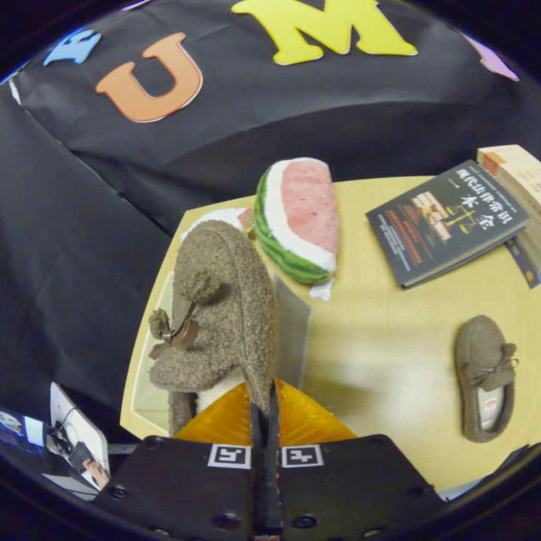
check: width of the watermelon-slice plush toy < 30 cm?
yes

Let me know the depth of the watermelon-slice plush toy. No need to be exact.
38 cm

